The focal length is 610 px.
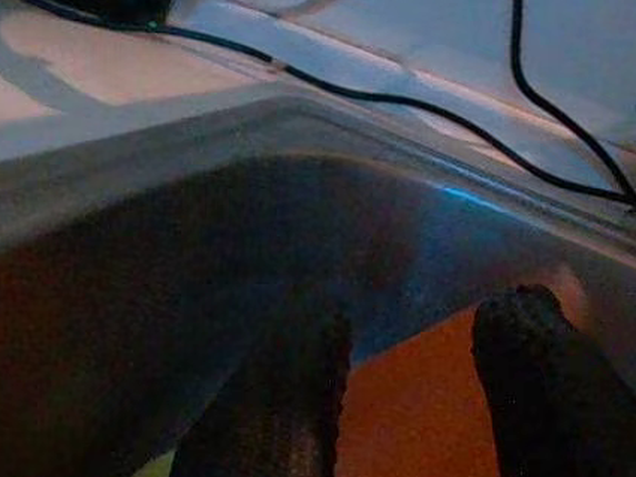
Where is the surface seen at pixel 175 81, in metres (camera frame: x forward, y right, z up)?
(0.382, -0.088, 0.097)

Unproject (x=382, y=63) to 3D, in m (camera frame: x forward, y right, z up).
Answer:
(0.449, 0.048, 0.131)

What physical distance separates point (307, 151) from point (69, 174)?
0.145m

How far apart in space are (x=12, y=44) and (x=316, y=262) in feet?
0.693

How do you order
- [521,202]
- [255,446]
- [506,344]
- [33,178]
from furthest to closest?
[521,202]
[33,178]
[506,344]
[255,446]

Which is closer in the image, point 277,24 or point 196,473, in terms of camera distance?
point 196,473

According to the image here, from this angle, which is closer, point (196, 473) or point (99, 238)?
point (196, 473)

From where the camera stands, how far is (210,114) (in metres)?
0.342

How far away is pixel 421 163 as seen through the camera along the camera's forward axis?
1.226 ft

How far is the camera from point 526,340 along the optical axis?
81mm

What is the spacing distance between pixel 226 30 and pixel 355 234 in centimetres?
21.2

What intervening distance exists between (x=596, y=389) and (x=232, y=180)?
0.840 feet

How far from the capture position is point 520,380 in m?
0.078

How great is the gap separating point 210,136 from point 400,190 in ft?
0.388

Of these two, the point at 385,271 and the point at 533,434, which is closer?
the point at 533,434

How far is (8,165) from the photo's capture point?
229 millimetres

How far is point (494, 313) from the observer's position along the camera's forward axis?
0.094m

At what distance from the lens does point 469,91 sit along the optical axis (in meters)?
0.433

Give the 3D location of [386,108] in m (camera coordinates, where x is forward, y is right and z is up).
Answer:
(0.445, 0.051, 0.096)

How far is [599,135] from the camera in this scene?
40.2cm

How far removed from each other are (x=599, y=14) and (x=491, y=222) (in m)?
0.163

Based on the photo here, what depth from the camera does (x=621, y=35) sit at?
0.381 metres

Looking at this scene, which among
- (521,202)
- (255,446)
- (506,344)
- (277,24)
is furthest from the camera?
(277,24)
